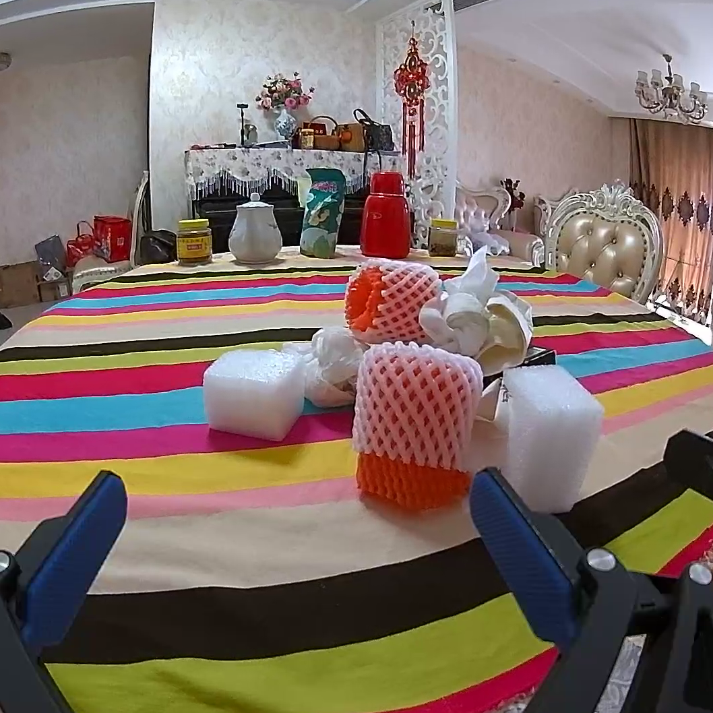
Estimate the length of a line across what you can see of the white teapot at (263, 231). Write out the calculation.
Real span ≈ 11.8 cm
Endpoints: (233, 224), (281, 236)
Span in the image = sqrt((281 - 233)^2 + (236 - 224)^2) = 49 px
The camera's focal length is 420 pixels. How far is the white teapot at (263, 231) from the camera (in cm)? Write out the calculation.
Depth = focal length * real span / span in the image = 420 * 11.8 / 49 = 101.1 cm
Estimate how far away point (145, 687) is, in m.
0.128
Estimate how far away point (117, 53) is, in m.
2.865
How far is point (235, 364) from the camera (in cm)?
31.9
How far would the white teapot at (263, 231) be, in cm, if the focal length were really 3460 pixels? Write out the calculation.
Depth = focal length * real span / span in the image = 3460 * 11.8 / 49 = 833.2 cm
